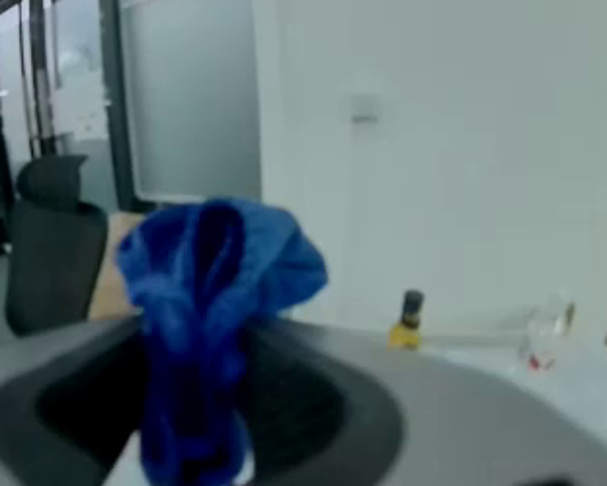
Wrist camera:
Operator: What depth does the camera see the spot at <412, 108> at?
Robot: roughly 38.0 inches
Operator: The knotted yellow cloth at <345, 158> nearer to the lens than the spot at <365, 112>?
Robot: This image doesn't seem to have a knotted yellow cloth in it.
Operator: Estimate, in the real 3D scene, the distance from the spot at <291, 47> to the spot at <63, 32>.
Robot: roughly 68.3 inches
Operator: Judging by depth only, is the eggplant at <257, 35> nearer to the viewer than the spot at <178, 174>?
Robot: I don't see an eggplant.
